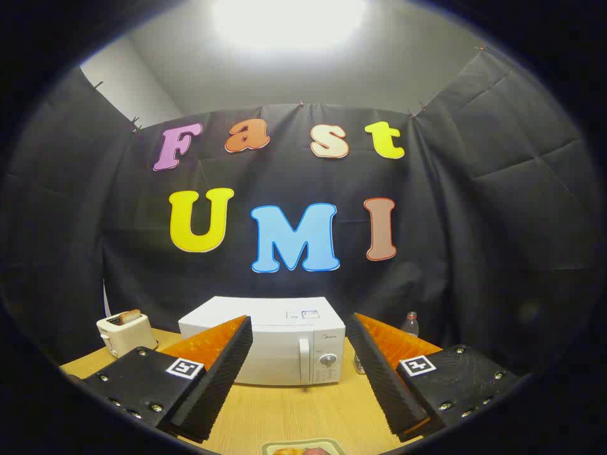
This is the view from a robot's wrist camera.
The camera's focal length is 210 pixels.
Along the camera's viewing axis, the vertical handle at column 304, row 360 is 37.1 cm out.
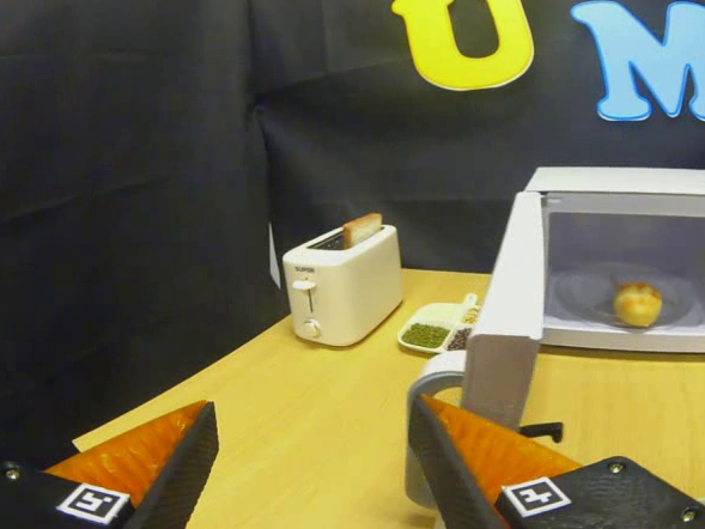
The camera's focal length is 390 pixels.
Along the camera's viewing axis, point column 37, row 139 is 50.0 cm out.
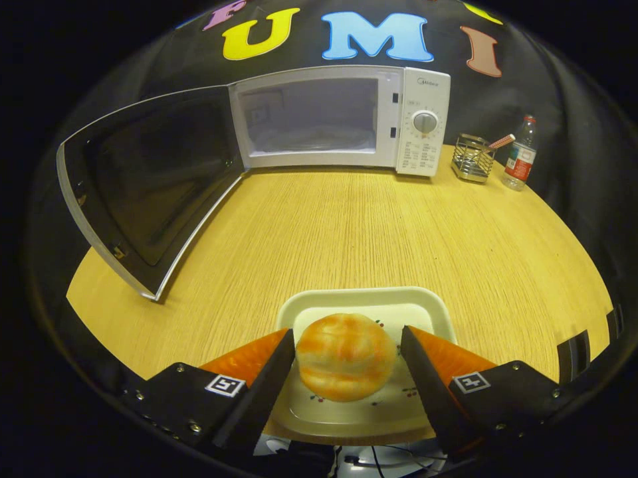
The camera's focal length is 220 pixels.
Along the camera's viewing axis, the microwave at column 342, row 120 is 34.2 cm out.
